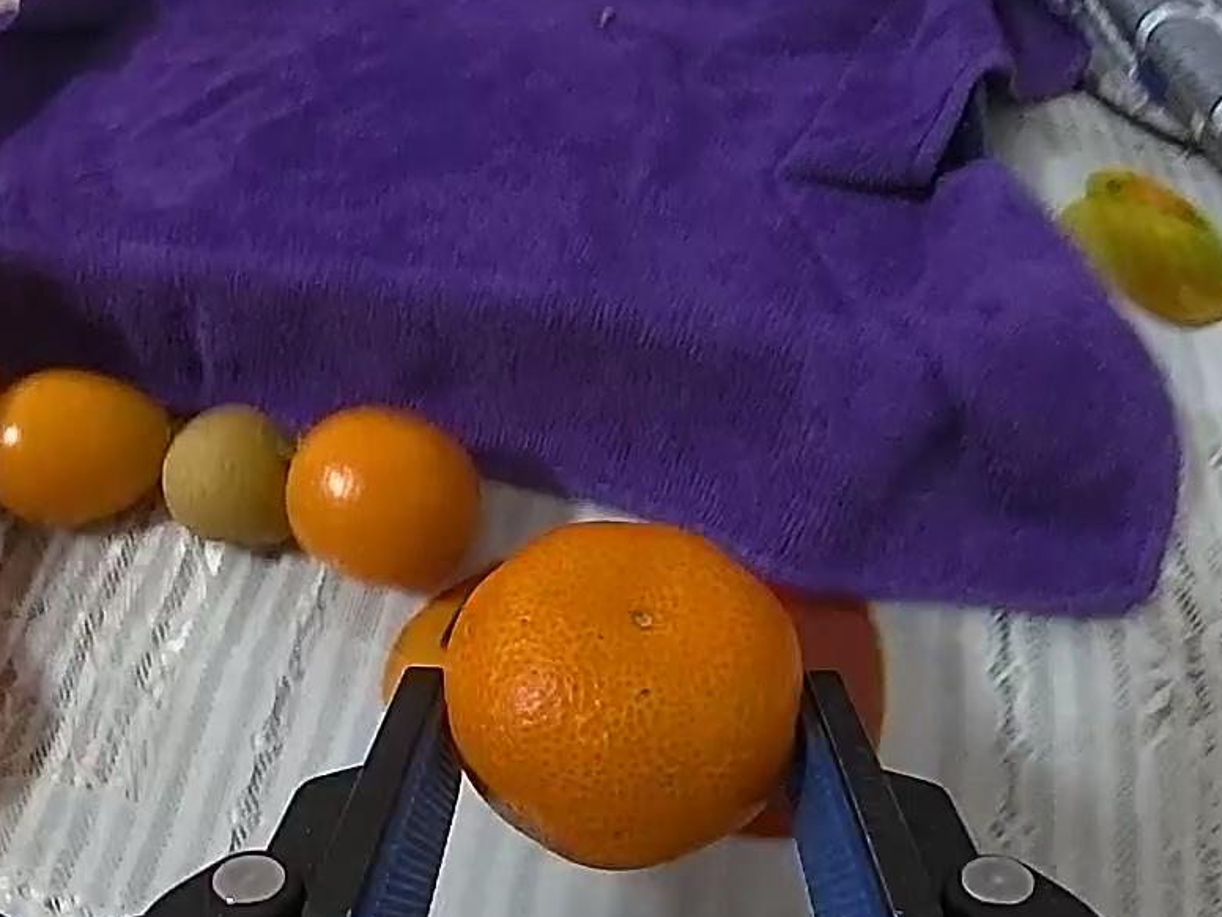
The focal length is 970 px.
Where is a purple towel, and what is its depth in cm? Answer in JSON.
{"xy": [599, 183], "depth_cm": 23.3}
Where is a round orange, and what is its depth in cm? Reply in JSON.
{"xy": [624, 673], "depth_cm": 10.2}
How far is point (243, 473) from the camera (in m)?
0.163
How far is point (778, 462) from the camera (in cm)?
15.8
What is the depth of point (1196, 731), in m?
0.141
